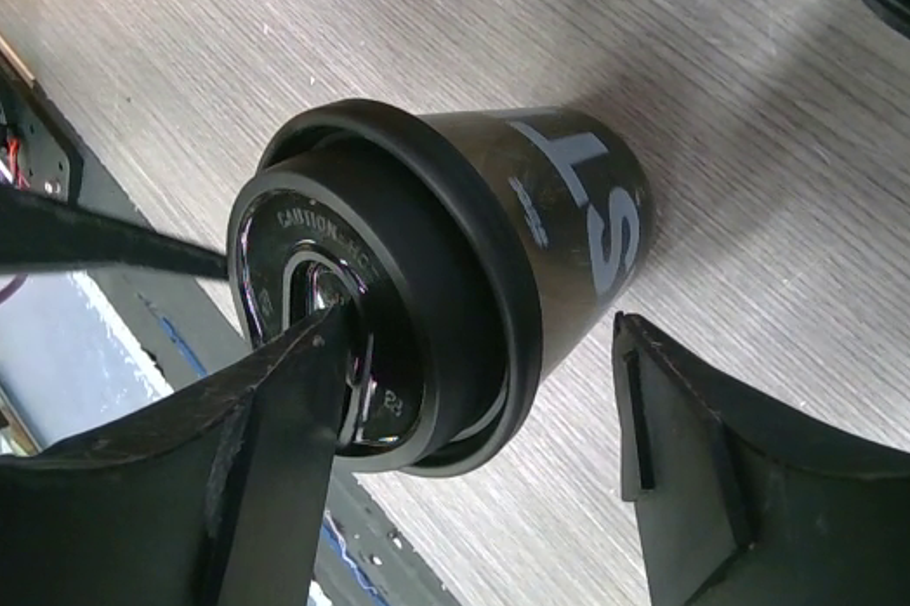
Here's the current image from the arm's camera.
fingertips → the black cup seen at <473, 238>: 30 millimeters
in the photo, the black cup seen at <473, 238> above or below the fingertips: above
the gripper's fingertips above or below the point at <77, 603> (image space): above
